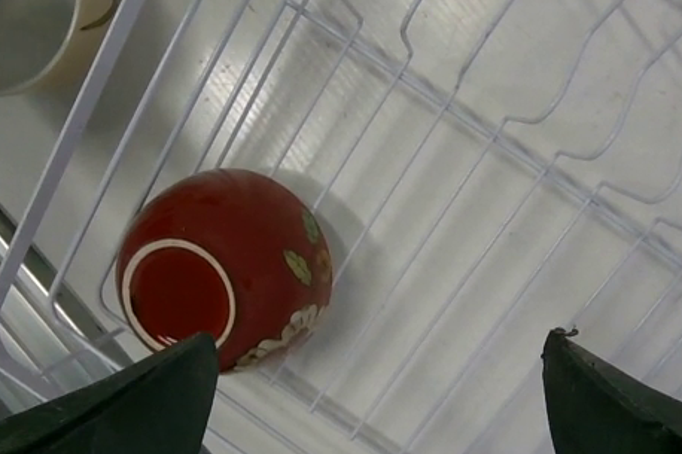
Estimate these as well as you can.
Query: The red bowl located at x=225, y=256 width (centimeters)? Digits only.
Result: 10.4
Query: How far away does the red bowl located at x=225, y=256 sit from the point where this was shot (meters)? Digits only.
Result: 0.270
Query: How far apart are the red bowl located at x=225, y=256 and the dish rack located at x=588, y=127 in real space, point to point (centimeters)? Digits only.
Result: 20.0
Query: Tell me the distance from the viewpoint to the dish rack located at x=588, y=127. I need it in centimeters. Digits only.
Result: 31.4
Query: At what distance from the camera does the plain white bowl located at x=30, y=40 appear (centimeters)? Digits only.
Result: 33.9
